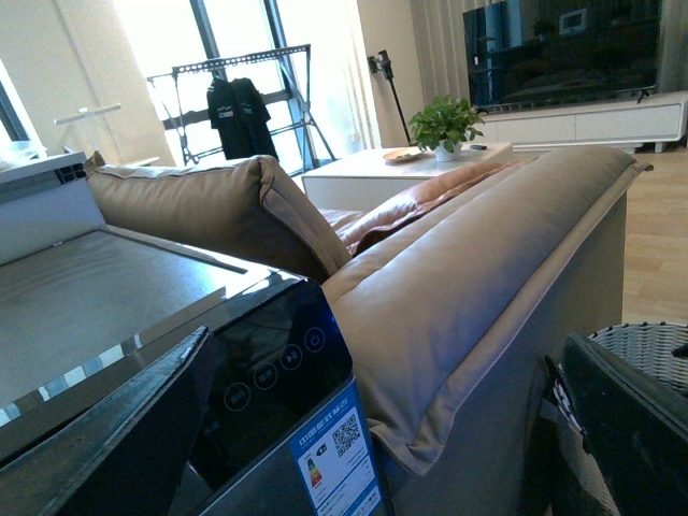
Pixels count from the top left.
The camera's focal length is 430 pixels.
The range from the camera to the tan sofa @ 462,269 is 58.7 centimetres.
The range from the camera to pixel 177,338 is 28.2 centimetres.
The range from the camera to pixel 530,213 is 74.1 centimetres.
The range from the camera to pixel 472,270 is 59.3 centimetres.
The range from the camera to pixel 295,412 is 31.4 centimetres.
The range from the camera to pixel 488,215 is 72.0 centimetres.
